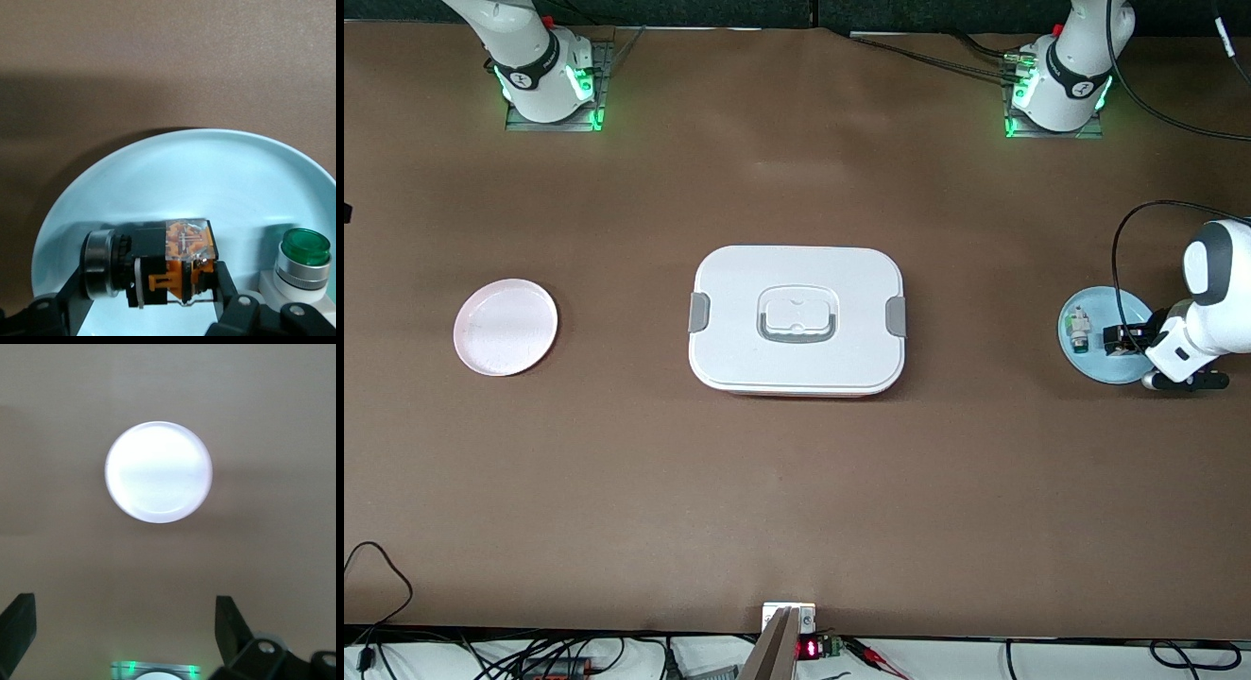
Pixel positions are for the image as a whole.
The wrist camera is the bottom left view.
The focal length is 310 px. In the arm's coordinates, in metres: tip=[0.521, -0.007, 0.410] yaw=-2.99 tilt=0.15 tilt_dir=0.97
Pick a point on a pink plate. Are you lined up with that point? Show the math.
Pink plate: pixel (159, 471)
Going straight down, the gripper lands at: (164, 473)
Offset right in the image ≈ -0.008 m
Offset up in the image ≈ 0.004 m
Image right, in the arm's axes = (cos(yaw), sin(yaw)) = (cos(-2.99), sin(-2.99)) = (-0.989, -0.151)
Image up, in the arm's axes = (-sin(yaw), cos(yaw)) = (0.151, -0.989)
Move = offset right × image right + offset up × image up = -0.008 × (-0.989, -0.151) + 0.004 × (0.151, -0.989) = (0.009, -0.003) m
Goal = tip + move = (0.521, -0.007) + (0.009, -0.003) = (0.530, -0.010) m
Distance to move = √(0.009² + (-0.003)²) = 0.009 m
Lined up (within 0.02 m)? 0.009 < 0.02, so yes
